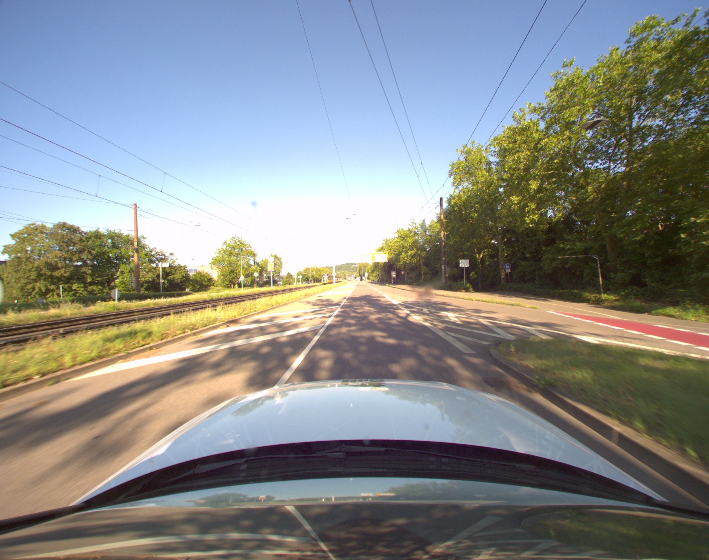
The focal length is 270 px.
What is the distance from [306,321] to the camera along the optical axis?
988cm

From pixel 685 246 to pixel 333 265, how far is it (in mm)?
50915

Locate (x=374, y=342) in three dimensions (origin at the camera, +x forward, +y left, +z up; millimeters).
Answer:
(6437, -362, -1525)

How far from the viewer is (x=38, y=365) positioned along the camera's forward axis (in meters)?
4.27

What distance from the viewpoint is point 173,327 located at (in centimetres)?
741

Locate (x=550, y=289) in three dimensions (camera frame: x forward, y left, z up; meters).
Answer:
(19.78, -14.27, -0.84)

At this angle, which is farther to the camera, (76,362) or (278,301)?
(278,301)

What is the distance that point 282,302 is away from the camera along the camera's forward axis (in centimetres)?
1617

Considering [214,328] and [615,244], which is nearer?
[214,328]

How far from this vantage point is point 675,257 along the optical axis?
1493 centimetres

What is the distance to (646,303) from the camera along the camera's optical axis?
11.9 metres

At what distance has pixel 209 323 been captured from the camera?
28.1ft

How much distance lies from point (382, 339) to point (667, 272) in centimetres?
1726

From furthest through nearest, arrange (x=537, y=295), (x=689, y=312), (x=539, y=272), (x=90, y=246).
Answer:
1. (x=90, y=246)
2. (x=539, y=272)
3. (x=537, y=295)
4. (x=689, y=312)

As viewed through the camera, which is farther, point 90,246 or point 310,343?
point 90,246

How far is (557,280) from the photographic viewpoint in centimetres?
2301

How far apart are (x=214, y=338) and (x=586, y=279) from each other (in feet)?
72.9

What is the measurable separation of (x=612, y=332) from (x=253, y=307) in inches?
556

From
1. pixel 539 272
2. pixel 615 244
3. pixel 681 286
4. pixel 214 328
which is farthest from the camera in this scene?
pixel 539 272

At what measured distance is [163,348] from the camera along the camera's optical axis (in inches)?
241

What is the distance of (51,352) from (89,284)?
51093 millimetres

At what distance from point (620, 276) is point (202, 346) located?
20578 millimetres

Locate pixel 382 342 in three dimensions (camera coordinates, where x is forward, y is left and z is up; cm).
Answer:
(638, -56, -151)
